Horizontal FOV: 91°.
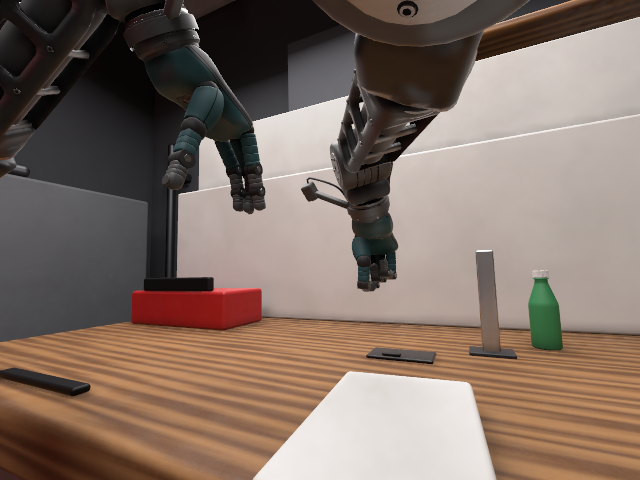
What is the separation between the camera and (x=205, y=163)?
1.59m

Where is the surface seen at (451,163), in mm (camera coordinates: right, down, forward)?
(441, -256, 1056)

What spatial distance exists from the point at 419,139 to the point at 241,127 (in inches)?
37.48

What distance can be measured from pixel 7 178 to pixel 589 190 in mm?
2362

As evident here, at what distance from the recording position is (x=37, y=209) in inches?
63.78

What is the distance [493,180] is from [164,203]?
7.906 ft

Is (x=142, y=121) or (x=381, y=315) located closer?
(x=381, y=315)

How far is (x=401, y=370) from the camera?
600mm

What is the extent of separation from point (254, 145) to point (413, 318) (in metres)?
0.89

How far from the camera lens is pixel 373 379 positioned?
454 mm

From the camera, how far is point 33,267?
159.0cm

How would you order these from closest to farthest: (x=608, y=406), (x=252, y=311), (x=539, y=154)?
(x=608, y=406)
(x=539, y=154)
(x=252, y=311)

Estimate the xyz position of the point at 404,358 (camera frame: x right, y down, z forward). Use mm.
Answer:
(175, 246, 655)

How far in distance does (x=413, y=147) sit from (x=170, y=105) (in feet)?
7.59

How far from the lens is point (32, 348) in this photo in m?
0.86

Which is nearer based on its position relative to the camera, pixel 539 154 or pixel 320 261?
pixel 539 154

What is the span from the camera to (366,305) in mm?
1142

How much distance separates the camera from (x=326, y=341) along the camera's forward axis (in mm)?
861

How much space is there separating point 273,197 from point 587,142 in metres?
1.07

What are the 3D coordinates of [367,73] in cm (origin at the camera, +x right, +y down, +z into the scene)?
(2.9, -10.2, 19.3)

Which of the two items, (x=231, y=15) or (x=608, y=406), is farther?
(x=231, y=15)

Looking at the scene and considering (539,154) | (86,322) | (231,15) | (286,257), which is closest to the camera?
(539,154)

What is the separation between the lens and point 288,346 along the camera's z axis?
0.81m
